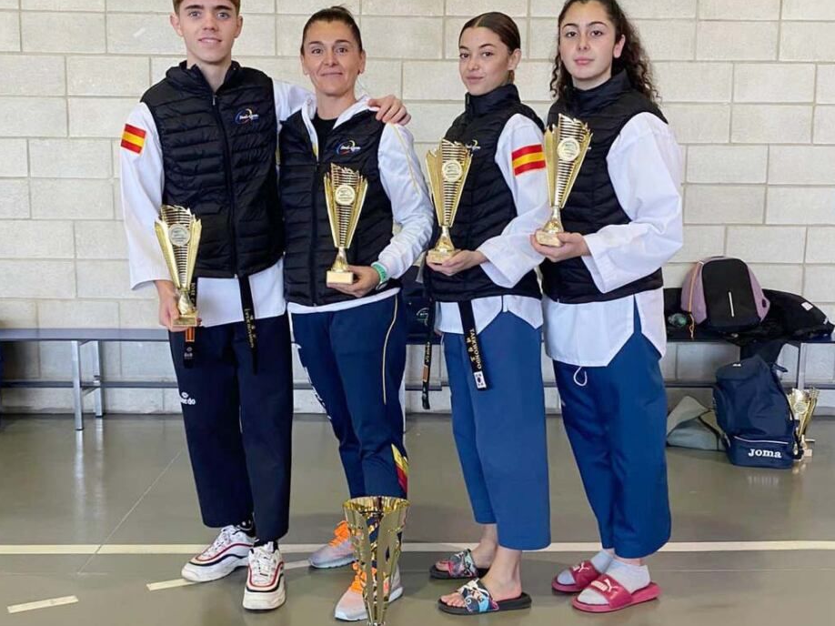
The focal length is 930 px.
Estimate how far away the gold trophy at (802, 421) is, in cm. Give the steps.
Endpoints: (807, 388), (800, 459)
Real span ≈ 30.2 cm
Span in the image = √((807 - 800)² + (459 - 388)²) = 71 px
Depth = focal length · real span / span in the image = 930 · 30.2 / 71 = 395.6 cm
